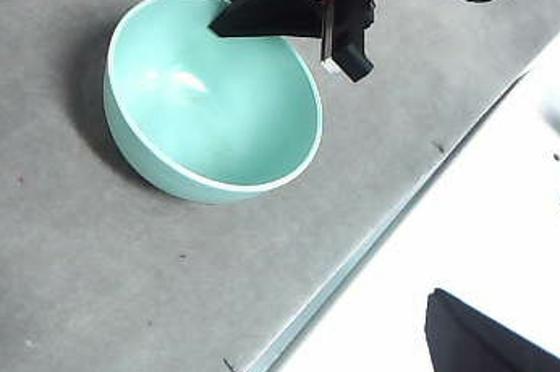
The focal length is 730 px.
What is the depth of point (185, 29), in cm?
41.7
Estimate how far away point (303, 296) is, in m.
0.403
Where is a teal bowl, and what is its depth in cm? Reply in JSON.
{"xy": [214, 118], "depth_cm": 43.0}
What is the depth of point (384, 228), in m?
0.454
